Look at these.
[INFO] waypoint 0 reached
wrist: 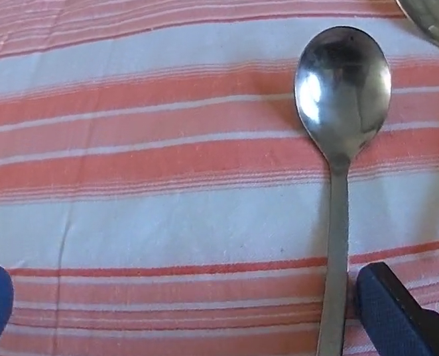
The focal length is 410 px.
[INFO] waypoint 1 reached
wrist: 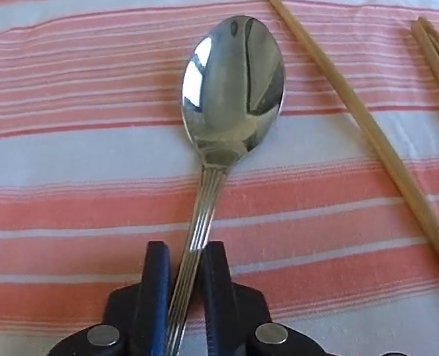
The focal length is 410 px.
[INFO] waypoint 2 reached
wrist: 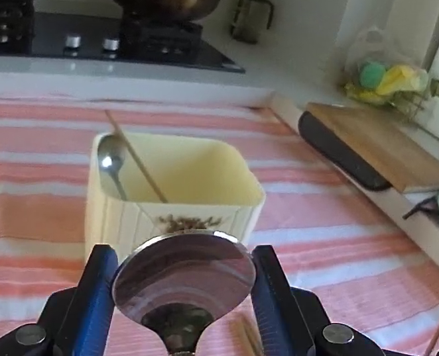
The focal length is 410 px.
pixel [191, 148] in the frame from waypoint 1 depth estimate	15.3 cm
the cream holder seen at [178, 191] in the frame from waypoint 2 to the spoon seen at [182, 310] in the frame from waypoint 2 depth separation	37.7 cm
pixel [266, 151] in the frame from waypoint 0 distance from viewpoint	13.8 cm
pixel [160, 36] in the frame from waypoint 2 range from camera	99.6 cm
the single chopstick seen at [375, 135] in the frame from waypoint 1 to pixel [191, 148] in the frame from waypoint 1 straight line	7.3 cm
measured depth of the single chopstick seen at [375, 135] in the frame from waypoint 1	15.6 cm
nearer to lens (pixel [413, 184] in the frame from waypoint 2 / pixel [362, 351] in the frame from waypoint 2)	pixel [362, 351] in the frame from waypoint 2
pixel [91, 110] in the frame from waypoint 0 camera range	15.2 cm
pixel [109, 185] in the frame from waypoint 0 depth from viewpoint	13.6 cm
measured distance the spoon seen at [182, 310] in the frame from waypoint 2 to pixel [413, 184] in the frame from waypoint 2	64.3 cm
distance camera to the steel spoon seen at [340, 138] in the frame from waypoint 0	13.1 cm
